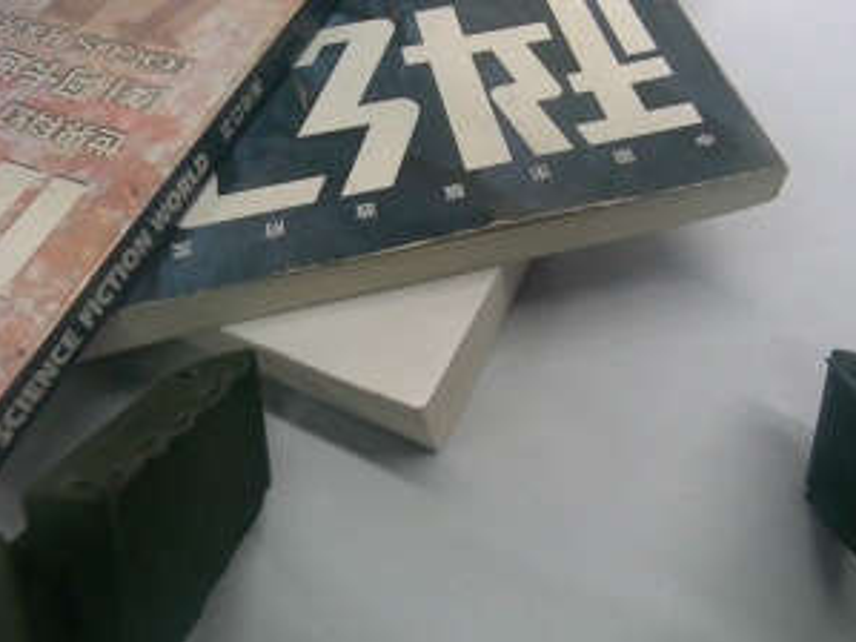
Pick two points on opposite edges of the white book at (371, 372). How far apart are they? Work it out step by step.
Real size ≈ 2.0 cm
Opposite edges: (355, 300), (384, 428)
Apparent size = √((384 − 355)² + (428 − 300)²) = 131 px
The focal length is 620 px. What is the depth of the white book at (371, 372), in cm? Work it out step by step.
Distance = focal length × real size ÷ apparent size = 620 × 2.0 ÷ 131 = 9.5 cm
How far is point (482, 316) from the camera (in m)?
0.095
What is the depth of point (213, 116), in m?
0.091
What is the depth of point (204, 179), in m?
0.092
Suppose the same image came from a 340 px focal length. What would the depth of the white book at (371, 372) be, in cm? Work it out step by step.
Distance = focal length × real size ÷ apparent size = 340 × 2.0 ÷ 131 = 5.2 cm
